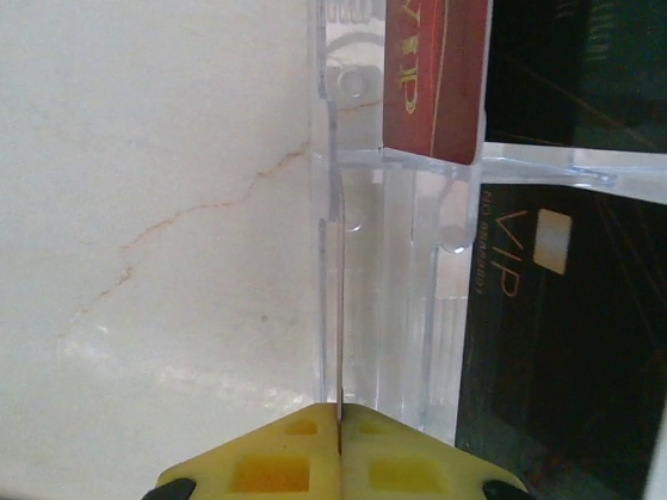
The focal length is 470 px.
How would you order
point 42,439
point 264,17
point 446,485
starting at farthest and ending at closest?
point 42,439, point 264,17, point 446,485

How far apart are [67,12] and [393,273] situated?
4.27 inches

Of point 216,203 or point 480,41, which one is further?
point 216,203

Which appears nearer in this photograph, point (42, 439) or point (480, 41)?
point (480, 41)

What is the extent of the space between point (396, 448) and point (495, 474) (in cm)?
1.5

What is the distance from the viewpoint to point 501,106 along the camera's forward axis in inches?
3.24

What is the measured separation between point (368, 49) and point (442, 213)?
4.7cm

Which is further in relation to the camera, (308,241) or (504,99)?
(308,241)

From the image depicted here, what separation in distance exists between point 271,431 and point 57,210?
9.7cm

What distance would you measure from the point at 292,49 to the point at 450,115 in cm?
5.7

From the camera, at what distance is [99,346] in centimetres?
14.6

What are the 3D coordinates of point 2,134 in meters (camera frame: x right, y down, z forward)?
(-0.090, -0.032, 0.127)

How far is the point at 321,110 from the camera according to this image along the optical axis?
125mm

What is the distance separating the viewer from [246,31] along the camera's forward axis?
0.121 metres

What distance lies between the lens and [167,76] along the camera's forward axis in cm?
12.3

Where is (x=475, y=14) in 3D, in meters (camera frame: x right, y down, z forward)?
(0.023, -0.038, 0.076)

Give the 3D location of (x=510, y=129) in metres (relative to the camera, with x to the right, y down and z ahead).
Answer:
(0.031, -0.021, 0.081)

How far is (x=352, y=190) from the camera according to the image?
12.8 cm

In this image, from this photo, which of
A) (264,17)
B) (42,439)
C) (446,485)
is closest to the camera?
(446,485)

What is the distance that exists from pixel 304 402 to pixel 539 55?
0.120m

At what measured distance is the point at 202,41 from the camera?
121 millimetres

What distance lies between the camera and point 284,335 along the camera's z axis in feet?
0.476

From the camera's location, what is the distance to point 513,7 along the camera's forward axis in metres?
0.078
